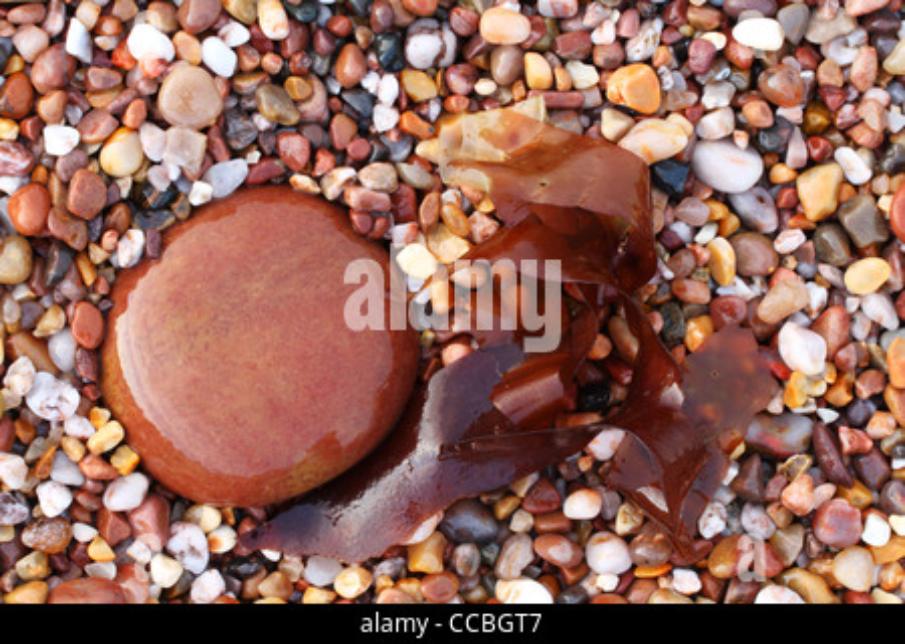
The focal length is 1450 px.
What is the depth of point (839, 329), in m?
0.459
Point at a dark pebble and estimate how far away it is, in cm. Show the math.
Location: (829, 455)
Edges: (815, 425), (845, 486)
Apparent size = √((845 - 815)² + (486 - 425)²) = 68 px
True size ≈ 2.1 cm
Distance from the camera = focal length × true size / apparent size = 1450 × 2.1 / 68 = 44.8 cm
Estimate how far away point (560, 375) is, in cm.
44.6
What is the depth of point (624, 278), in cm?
45.1
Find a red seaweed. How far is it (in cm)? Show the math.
Location: (535, 389)
Edges: (367, 558), (648, 180)
Apparent size = √((648 - 367)² + (558 - 180)²) = 471 px
True size ≈ 14.6 cm
Distance from the camera = focal length × true size / apparent size = 1450 × 14.6 / 471 = 44.9 cm
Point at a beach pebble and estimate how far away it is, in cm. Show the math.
Location: (727, 166)
Edges: (692, 155), (761, 174)
Apparent size = √((761 - 692)² + (174 - 155)²) = 72 px
True size ≈ 2.3 cm
Distance from the camera = focal length × true size / apparent size = 1450 × 2.3 / 72 = 46.3 cm
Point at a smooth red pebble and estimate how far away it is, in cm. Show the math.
Location: (254, 353)
Edges: (210, 502), (298, 196)
Apparent size = √((298 - 210)² + (502 - 196)²) = 318 px
True size ≈ 9.8 cm
Distance from the camera = focal length × true size / apparent size = 1450 × 9.8 / 318 = 44.7 cm
